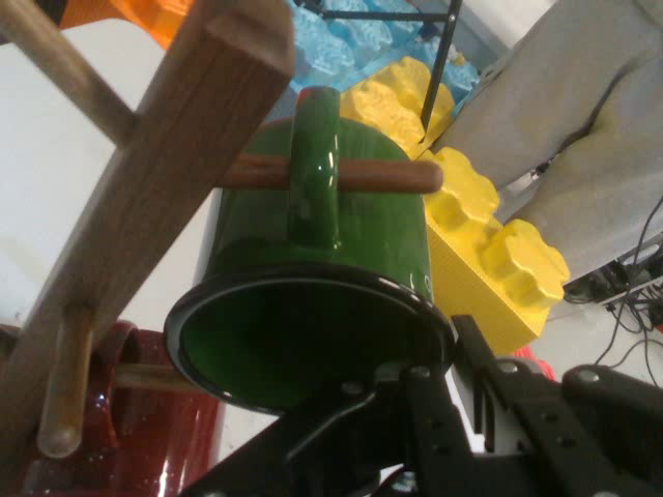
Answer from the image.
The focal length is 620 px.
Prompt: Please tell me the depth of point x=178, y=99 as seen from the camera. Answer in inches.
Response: 5.5 inches

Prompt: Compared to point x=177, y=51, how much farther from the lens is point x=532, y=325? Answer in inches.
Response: 28.8 inches

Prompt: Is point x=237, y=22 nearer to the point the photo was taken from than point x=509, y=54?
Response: yes

